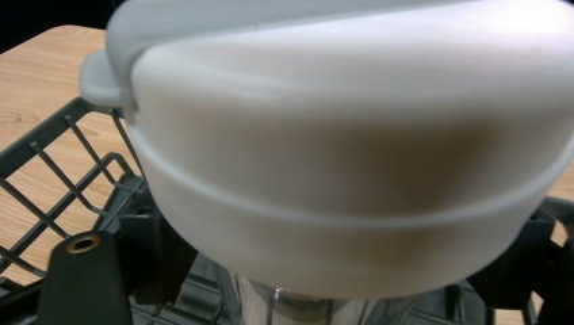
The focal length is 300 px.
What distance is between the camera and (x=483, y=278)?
74 millimetres

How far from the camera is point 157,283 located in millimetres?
73

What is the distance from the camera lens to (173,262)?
0.077 metres

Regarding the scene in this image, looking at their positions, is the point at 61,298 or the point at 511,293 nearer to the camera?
the point at 61,298

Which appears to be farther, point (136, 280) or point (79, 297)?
point (136, 280)

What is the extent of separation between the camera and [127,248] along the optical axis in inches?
2.82

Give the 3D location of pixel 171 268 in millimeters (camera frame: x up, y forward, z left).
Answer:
(-28, 76, 30)

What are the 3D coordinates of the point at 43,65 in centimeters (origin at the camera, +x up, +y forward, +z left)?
(12.5, 37.7, 31.3)

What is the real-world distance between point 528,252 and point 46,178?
318 mm

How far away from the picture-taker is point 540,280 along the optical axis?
69 millimetres

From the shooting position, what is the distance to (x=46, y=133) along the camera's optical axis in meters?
0.141

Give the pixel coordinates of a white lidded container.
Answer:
(345,156)

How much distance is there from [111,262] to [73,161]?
25.7 cm

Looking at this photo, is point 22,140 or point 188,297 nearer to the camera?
point 22,140

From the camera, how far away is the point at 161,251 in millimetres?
72

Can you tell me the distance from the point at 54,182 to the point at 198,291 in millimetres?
171

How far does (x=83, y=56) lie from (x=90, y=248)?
17.14 inches

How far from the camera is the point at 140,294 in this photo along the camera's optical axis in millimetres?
75
